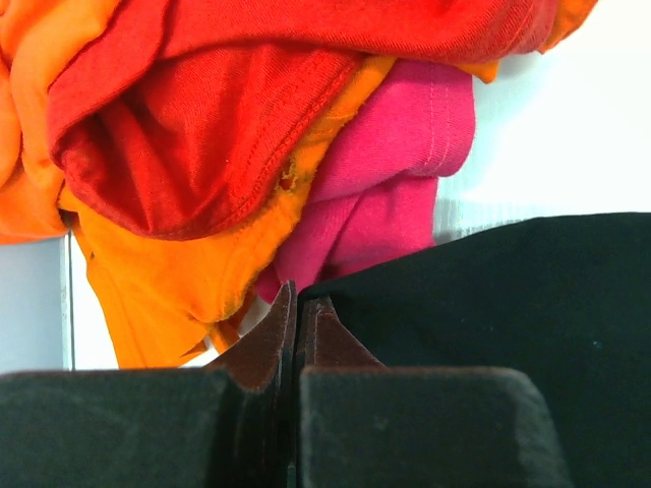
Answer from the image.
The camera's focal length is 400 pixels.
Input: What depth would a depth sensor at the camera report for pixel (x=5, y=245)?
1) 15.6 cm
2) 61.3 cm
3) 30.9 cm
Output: 3
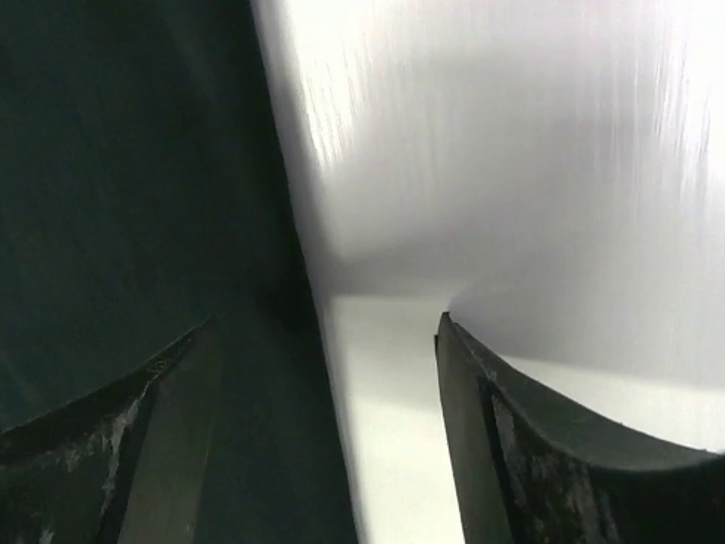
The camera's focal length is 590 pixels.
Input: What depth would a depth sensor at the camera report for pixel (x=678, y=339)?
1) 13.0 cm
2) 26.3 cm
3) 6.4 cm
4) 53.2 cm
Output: 1
